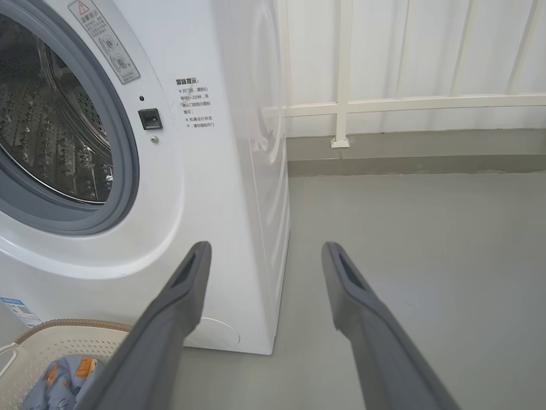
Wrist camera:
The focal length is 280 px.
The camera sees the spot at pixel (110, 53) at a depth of 25.0 centimeters.
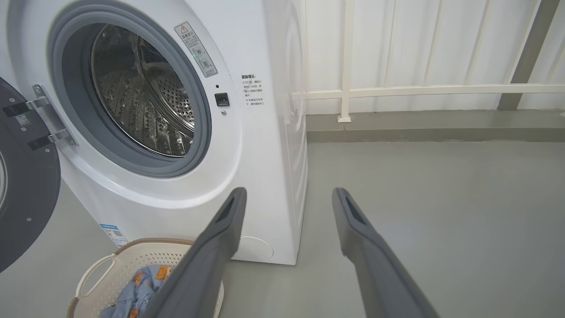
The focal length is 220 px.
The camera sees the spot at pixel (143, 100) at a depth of 67.8 centimeters.
